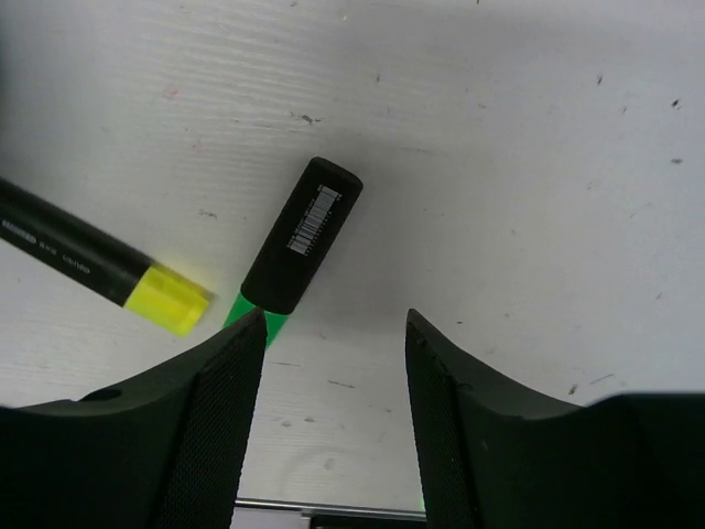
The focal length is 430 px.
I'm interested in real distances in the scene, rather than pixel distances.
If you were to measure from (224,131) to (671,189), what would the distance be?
0.189 m

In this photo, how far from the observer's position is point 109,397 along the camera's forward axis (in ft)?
0.244

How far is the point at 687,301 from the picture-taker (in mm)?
218

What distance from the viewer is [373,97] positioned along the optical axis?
16.3 cm

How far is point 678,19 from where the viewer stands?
0.147 m

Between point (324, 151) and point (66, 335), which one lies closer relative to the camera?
point (324, 151)

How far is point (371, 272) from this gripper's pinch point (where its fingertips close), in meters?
0.064

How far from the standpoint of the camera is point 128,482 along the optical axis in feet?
0.197

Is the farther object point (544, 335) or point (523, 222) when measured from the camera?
point (544, 335)

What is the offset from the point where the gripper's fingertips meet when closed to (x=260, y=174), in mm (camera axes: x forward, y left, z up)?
(31, 32, 57)

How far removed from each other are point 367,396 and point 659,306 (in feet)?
0.544

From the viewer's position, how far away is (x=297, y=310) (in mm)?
224

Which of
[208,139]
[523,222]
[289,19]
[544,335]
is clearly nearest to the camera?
[289,19]

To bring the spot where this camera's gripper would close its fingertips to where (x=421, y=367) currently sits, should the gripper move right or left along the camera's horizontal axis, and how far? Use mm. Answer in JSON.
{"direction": "right", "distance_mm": 24}

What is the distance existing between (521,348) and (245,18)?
0.206 meters

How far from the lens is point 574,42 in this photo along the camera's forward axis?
0.151 m

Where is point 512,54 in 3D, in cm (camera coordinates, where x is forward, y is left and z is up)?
(15.4, -5.7, 7.8)

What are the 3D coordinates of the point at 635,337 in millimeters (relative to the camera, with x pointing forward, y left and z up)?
(233, -154, -36)

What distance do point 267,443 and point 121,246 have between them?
0.166 m

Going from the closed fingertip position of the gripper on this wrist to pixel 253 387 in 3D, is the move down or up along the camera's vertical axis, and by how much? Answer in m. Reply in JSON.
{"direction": "down", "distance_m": 0.019}

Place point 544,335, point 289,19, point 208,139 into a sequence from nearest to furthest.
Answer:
point 289,19
point 208,139
point 544,335

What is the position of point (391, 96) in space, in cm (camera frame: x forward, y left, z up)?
(16.2, -1.5, 6.6)

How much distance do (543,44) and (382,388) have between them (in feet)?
0.629

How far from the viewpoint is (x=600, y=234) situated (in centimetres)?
19.6

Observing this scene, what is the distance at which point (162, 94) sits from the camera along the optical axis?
0.533 ft

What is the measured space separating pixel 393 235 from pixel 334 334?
68 mm

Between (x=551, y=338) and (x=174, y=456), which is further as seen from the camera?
(x=551, y=338)
